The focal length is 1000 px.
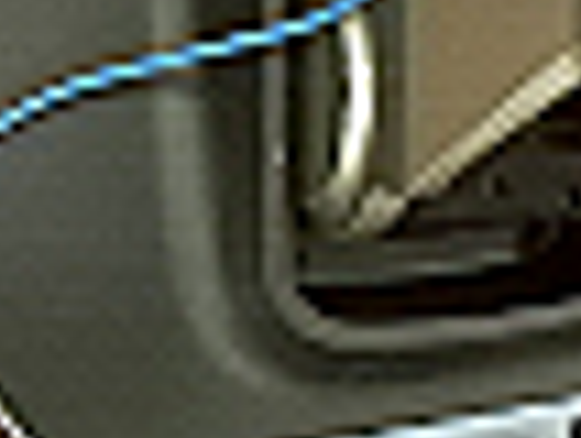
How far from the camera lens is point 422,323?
43.1 centimetres

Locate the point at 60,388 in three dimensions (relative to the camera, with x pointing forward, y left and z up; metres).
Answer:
(0.401, 0.089, -0.066)

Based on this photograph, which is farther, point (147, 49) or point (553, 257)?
point (553, 257)

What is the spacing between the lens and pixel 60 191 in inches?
15.49

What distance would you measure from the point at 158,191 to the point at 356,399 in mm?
129

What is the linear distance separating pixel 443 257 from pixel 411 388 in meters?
0.078

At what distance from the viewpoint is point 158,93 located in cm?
39.8

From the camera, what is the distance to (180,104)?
15.77 inches

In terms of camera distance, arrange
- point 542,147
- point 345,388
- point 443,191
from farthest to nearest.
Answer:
point 345,388
point 443,191
point 542,147

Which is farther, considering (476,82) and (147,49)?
(147,49)

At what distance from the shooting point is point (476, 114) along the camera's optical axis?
30.5cm

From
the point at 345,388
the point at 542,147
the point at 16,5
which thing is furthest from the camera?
the point at 345,388

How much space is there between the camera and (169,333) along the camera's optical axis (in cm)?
41.1

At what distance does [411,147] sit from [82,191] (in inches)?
5.43

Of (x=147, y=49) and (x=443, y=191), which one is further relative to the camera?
(x=147, y=49)

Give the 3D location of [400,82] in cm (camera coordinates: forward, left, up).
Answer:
(33.3, -3.7, 4.6)

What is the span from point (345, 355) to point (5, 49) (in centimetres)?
18.7

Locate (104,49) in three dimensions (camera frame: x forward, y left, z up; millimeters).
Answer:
(397, 72, 66)

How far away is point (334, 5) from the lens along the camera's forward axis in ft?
1.112

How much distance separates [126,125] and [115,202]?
0.030m

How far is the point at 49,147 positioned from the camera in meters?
0.391

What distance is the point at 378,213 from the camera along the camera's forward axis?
0.367 metres

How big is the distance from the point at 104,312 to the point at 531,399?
214 mm
